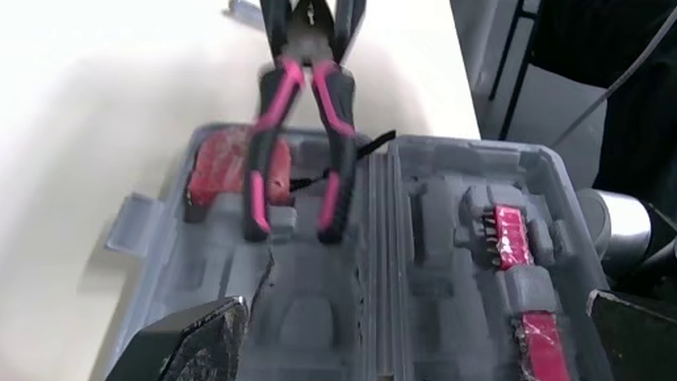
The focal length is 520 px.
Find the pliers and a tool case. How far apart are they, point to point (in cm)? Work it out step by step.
Pliers: pixel (308, 37), depth ≈ 27.6 cm
Tool case: pixel (398, 302), depth ≈ 26.0 cm
Difference in the image plane ≈ 14.7 cm
Depth difference = 27.6 - 26.0 = 1.6 cm
Total distance = sqrt(difference in the image plane^2 + depth difference^2) = sqrt(14.7^2 + 1.6^2) = 14.8 cm
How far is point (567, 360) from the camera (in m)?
0.250
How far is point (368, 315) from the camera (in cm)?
25.3
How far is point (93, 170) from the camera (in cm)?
32.4
